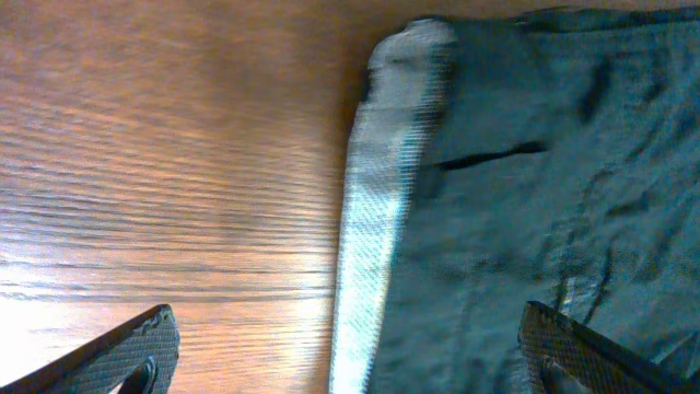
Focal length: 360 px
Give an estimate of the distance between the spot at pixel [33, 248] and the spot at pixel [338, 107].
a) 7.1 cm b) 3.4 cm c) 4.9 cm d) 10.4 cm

d

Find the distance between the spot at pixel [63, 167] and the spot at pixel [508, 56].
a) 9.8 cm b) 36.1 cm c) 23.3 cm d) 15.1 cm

d

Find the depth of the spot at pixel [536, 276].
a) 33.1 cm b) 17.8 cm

b

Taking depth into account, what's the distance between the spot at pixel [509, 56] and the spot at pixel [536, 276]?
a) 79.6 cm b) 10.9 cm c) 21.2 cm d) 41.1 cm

b

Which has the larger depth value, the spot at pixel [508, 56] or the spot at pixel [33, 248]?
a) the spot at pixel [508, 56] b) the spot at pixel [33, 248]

a

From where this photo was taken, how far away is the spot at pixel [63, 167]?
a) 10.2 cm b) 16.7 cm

a

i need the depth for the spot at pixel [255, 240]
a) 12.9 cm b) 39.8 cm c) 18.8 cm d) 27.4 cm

a

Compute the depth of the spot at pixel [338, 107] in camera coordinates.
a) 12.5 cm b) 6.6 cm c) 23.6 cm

a

